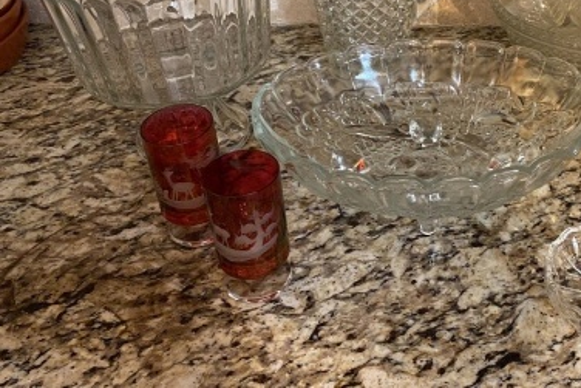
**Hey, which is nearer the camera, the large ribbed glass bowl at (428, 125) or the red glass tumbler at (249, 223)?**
The red glass tumbler is closer to the camera.

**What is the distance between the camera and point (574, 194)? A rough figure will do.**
Close to 0.93 metres.

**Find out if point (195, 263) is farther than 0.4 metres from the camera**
Yes.

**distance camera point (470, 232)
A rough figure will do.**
It's 0.89 metres away.

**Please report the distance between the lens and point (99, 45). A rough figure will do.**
The camera is 0.91 metres from point (99, 45).

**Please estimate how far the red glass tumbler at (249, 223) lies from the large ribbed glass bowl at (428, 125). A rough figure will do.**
I get 0.22 metres.

